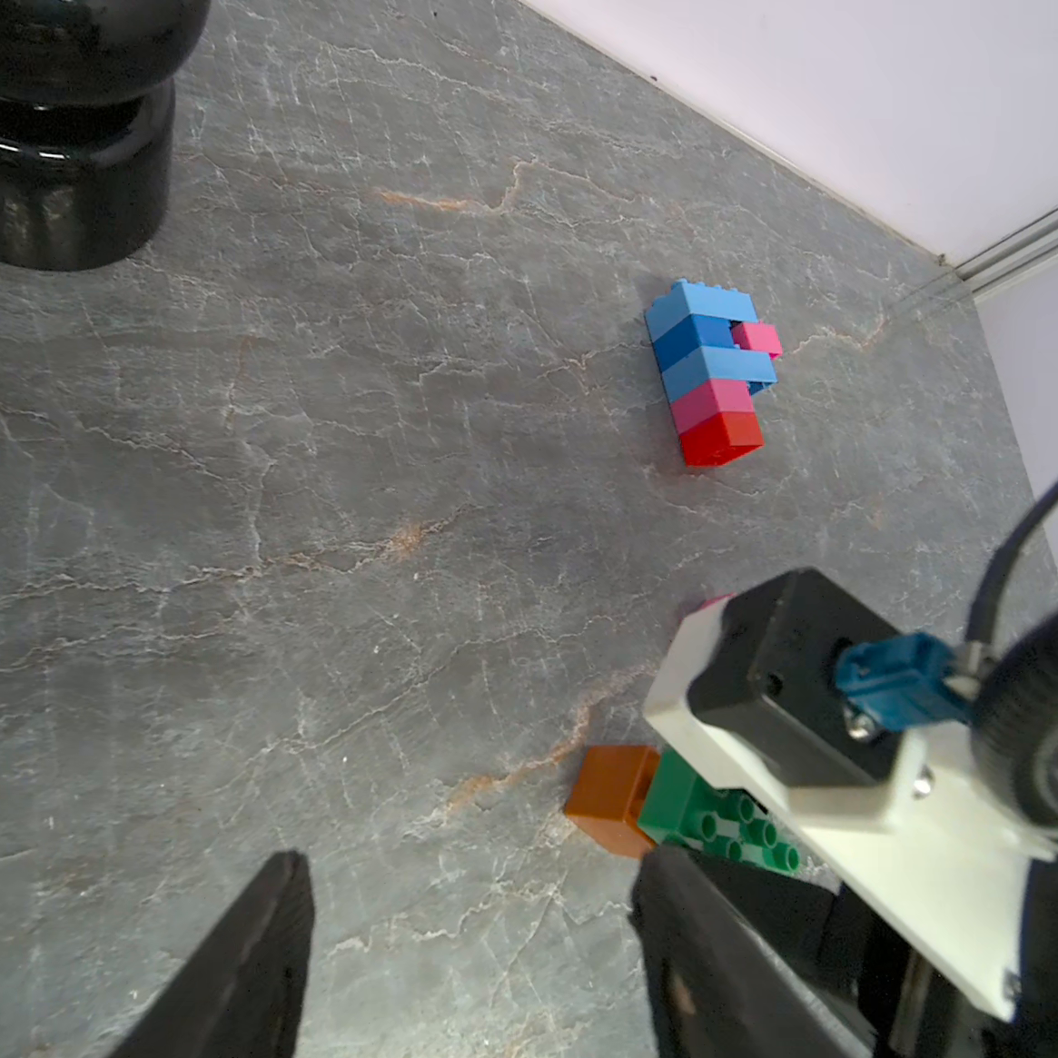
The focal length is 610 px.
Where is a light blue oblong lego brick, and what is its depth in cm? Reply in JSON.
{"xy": [738, 365], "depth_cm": 36.3}
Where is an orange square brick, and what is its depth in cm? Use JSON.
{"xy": [611, 788], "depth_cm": 24.9}
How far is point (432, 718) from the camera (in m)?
0.249
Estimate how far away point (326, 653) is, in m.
0.236
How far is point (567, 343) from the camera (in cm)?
34.5
